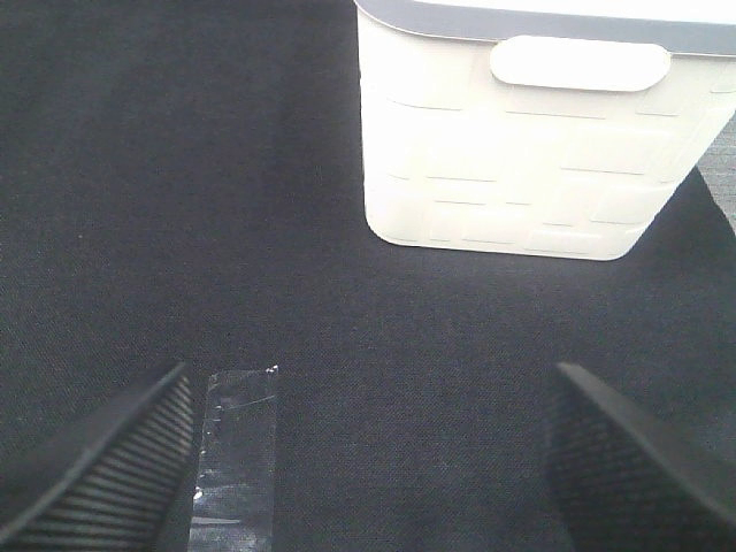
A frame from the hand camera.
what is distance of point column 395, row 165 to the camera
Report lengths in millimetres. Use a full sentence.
In camera coordinates, point column 395, row 165 has a depth of 382 mm.
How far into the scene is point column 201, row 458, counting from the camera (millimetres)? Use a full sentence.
The camera is separated from point column 201, row 458 by 337 mm.
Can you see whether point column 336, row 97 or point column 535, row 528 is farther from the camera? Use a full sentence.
Of point column 336, row 97 and point column 535, row 528, the one farther from the camera is point column 336, row 97.
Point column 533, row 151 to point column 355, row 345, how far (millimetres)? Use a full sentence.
The Euclidean distance from point column 533, row 151 to point column 355, row 345 measures 171 mm.
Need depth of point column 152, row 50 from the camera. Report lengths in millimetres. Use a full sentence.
The picture puts point column 152, row 50 at a depth of 594 mm.
